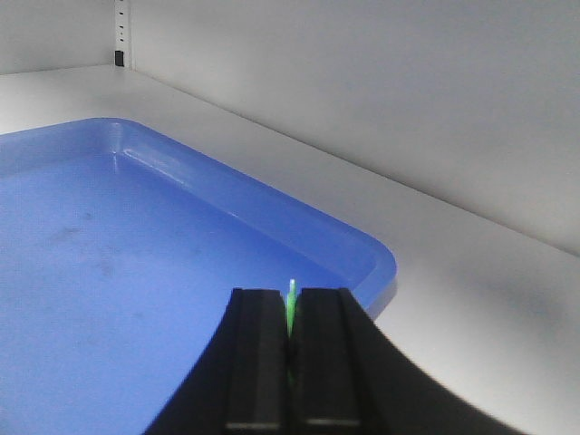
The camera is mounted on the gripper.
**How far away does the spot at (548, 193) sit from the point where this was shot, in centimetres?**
42.6 cm

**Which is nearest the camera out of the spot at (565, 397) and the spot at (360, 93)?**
the spot at (565, 397)

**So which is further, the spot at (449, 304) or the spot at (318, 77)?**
the spot at (318, 77)

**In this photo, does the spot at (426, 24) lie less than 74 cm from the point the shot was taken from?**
yes

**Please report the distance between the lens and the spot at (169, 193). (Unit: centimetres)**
39.6 cm

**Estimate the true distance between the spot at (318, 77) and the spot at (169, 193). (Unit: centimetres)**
24.2 cm

